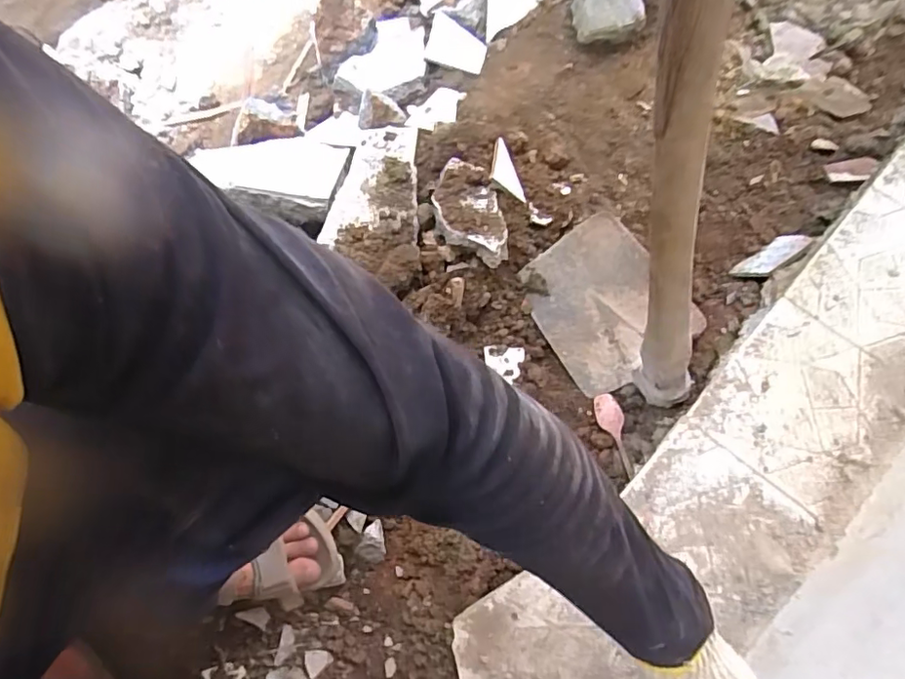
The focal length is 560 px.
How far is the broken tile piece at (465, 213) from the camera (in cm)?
70.7
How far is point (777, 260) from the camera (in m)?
0.735
